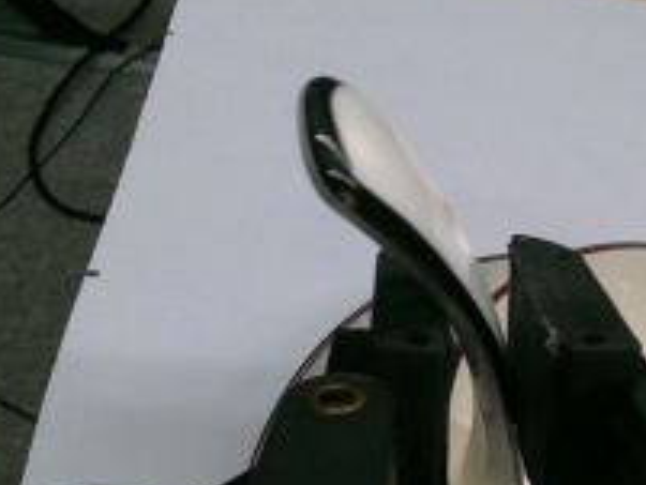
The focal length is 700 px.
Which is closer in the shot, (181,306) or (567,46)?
(181,306)

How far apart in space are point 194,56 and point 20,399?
704 millimetres

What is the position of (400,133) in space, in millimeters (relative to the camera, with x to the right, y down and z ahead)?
(31, -42, 274)

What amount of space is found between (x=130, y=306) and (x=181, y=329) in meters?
0.016

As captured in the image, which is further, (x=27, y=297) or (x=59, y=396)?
(x=27, y=297)

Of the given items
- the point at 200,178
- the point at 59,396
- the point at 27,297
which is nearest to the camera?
the point at 59,396

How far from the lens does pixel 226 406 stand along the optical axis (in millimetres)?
190

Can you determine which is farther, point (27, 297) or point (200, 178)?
point (27, 297)

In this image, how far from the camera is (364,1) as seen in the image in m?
0.332

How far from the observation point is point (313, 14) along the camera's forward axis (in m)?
0.320

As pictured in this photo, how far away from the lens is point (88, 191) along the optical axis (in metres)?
1.106

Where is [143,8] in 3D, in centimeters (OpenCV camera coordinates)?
(-32.8, -43.6, 140.6)

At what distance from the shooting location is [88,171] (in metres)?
1.132

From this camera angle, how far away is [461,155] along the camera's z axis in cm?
26.9

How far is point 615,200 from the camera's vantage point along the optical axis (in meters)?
0.258

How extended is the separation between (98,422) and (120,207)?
0.246ft

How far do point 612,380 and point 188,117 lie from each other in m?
0.215

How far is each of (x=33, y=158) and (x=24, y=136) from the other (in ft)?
0.171

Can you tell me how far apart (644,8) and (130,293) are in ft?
1.017

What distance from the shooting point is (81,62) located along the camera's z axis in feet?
4.257

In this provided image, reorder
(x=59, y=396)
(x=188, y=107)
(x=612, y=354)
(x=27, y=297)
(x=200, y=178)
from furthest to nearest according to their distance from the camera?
(x=27, y=297), (x=188, y=107), (x=200, y=178), (x=59, y=396), (x=612, y=354)

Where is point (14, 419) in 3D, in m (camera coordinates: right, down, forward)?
(-0.352, 0.206, 0.852)

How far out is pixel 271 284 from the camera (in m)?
0.219
